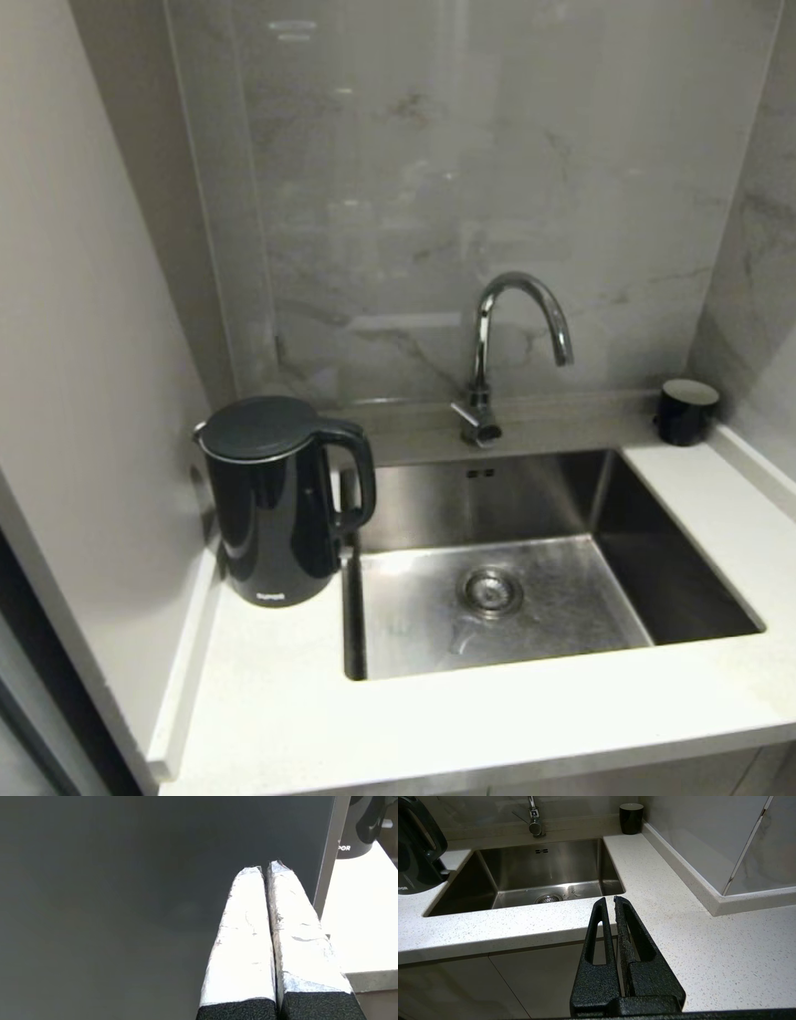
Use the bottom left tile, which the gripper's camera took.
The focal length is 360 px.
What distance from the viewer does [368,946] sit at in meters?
0.420

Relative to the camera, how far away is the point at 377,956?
1.340 ft

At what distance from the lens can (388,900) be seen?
478 millimetres

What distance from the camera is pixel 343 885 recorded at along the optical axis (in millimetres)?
505

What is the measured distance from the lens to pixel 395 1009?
47.3cm
